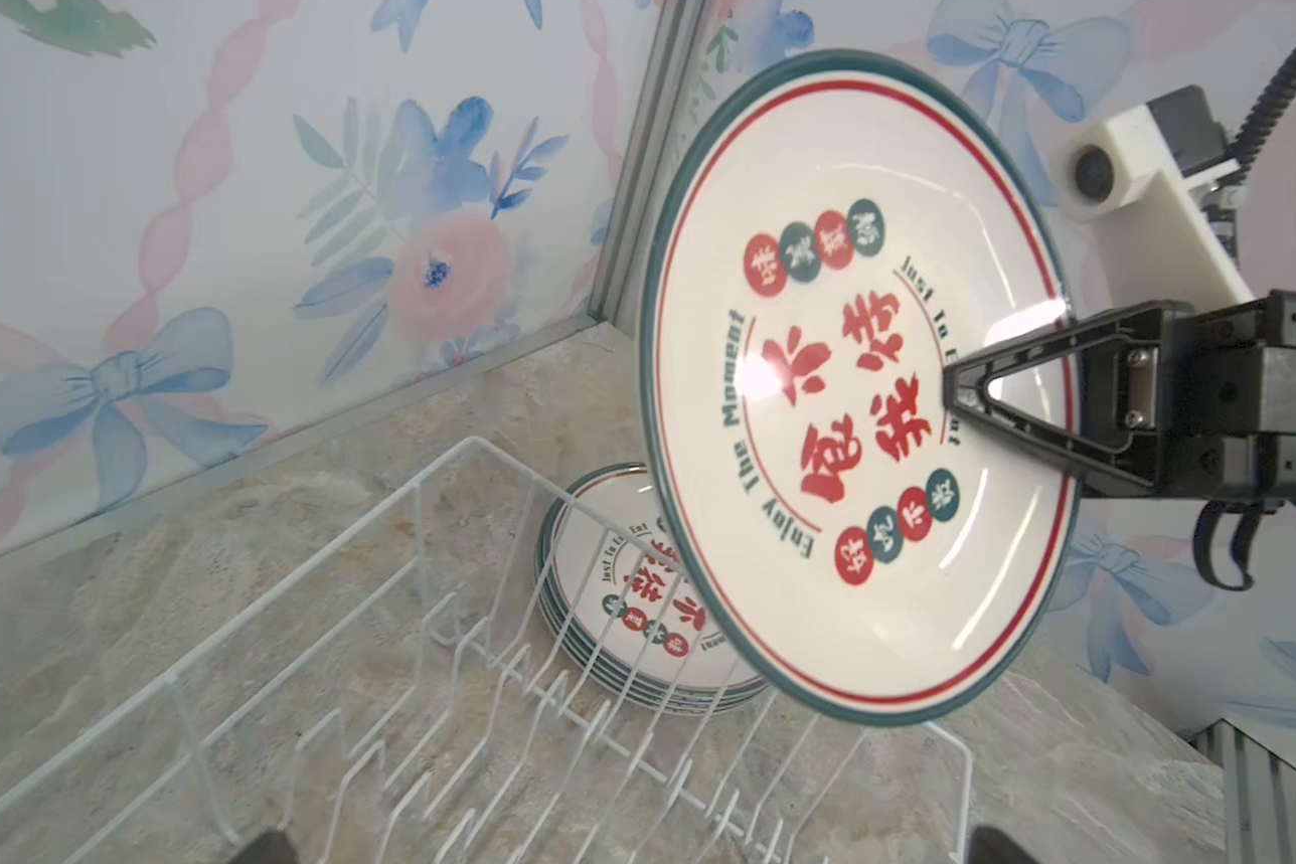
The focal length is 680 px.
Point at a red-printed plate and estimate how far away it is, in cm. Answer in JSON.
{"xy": [851, 245], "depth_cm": 23.4}
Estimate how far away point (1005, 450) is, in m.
0.260
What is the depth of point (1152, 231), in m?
0.258
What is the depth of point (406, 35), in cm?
45.5
